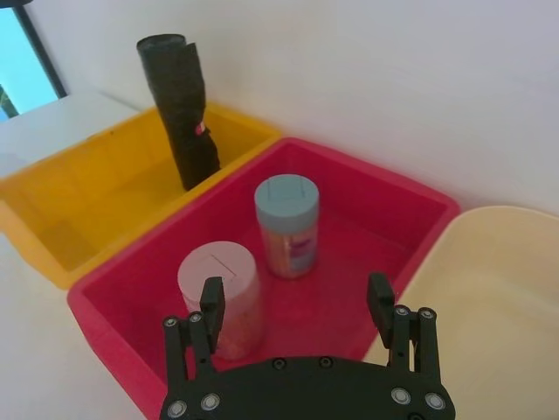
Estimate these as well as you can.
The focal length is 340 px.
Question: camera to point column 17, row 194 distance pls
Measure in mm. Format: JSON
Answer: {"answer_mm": 335}

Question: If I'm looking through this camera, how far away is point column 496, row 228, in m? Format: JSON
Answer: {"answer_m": 0.254}

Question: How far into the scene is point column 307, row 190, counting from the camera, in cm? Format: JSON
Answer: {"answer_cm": 26.4}

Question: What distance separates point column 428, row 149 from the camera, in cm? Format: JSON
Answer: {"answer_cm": 28.5}

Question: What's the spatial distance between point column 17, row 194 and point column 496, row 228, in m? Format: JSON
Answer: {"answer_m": 0.430}

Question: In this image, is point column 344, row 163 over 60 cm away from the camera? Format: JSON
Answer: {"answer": false}

